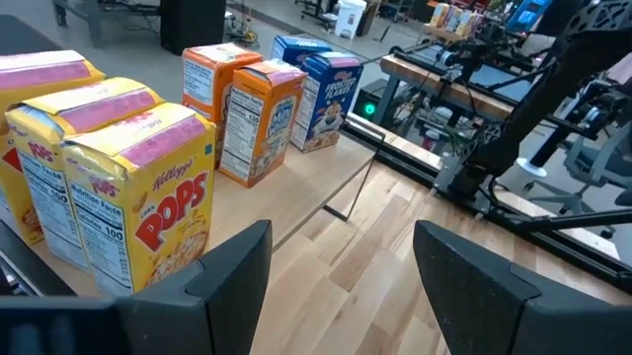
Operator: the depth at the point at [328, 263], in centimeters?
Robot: 48.8 cm
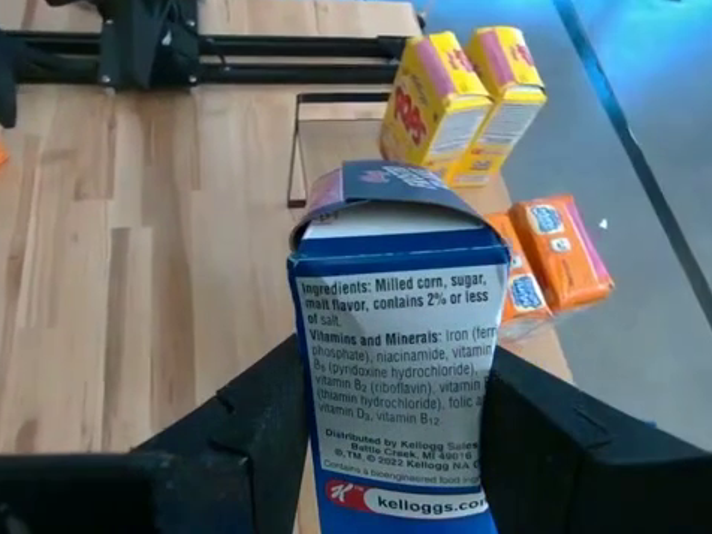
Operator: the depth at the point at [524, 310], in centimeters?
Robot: 28.1 cm
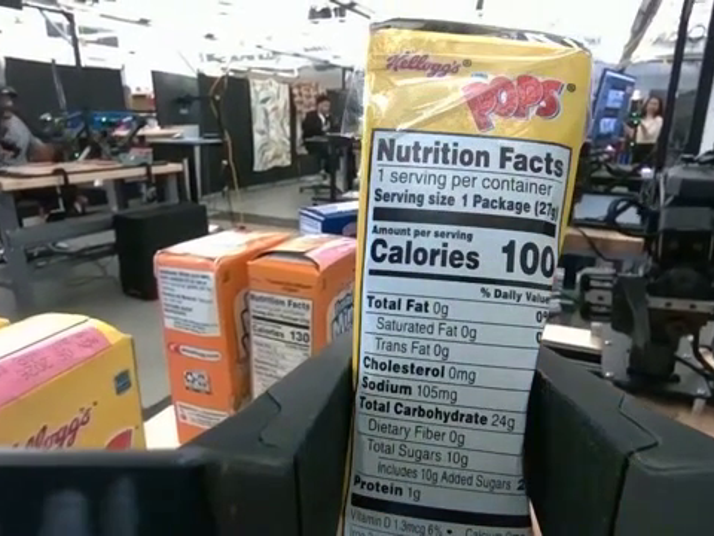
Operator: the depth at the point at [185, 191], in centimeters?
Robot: 401.5 cm
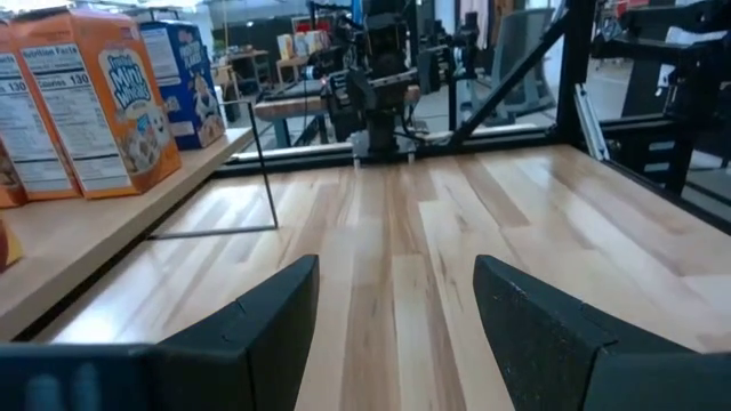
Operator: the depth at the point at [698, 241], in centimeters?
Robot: 38.7 cm
